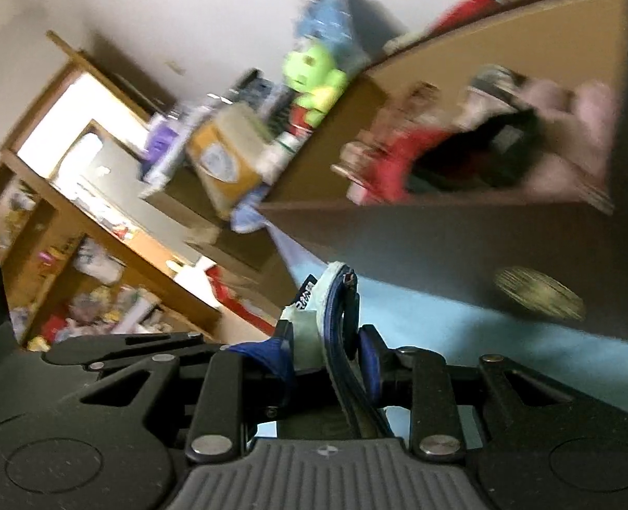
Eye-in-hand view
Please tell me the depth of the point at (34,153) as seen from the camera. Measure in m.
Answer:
Approx. 2.37 m.
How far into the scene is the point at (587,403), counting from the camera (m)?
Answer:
Approx. 0.06 m.
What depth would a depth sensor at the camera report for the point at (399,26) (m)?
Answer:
Approx. 0.75 m.
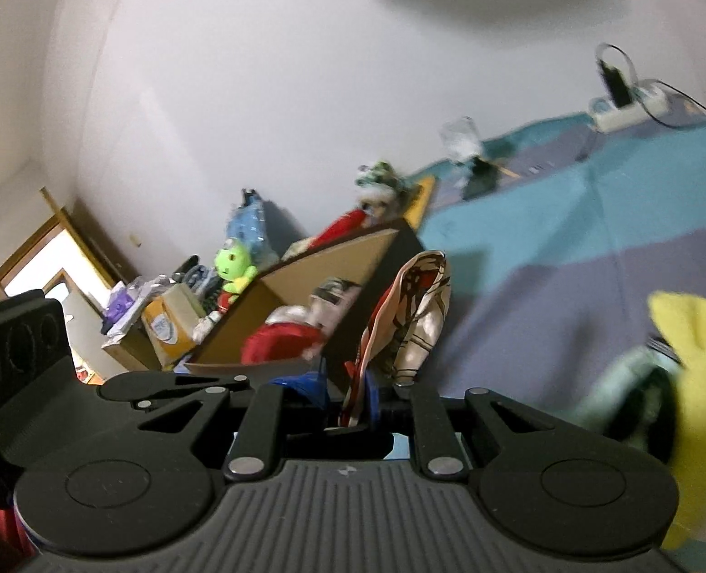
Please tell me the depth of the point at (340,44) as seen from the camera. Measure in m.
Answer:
Approx. 0.59 m.
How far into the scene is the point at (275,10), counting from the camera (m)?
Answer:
Approx. 0.57 m.
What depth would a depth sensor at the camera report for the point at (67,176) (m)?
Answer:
Approx. 1.50 m.
